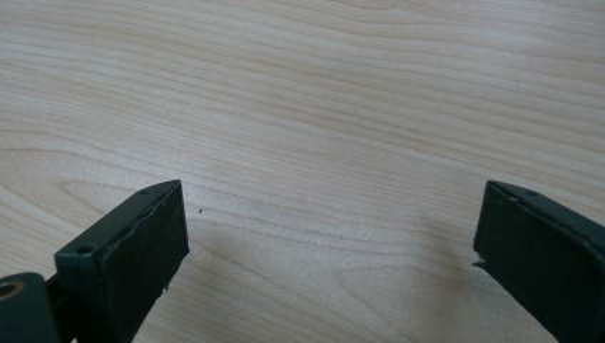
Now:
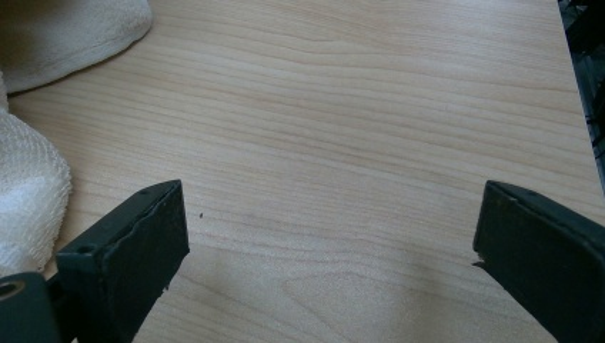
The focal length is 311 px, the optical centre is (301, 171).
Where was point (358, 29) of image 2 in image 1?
out of view
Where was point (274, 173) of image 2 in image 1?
[325, 155]
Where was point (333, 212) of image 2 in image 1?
[388, 199]
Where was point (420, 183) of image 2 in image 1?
[485, 172]
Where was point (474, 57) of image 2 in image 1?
[551, 29]
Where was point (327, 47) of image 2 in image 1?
[381, 17]
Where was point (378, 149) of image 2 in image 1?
[439, 132]
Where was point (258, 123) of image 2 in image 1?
[307, 100]
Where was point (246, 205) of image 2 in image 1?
[295, 188]
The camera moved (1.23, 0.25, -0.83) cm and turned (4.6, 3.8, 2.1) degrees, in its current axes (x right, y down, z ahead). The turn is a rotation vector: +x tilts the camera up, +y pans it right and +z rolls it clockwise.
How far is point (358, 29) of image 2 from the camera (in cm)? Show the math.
Match in image 1: out of view, so can't triangulate
Estimated depth ≈ 17.5 cm
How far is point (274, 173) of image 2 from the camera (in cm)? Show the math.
Match in image 1: (325, 155)
Lens distortion: small
With the camera's turn undone = (325, 155) rotated by (-4.6, -3.8, -2.1) degrees = (304, 180)
Parallax in x = 304 − 274 = 30 px
Pixels from centre = 304 − 301 = 3 px
Depth = (focal length × move right − pixels from centre × move ahead) ÷ parallax = (311 × 1.23 − 3 × (-0.83)) ÷ 30 = (382.53 − (-2.49)) ÷ 30 = 385.02 ÷ 30 = 12.8 cm
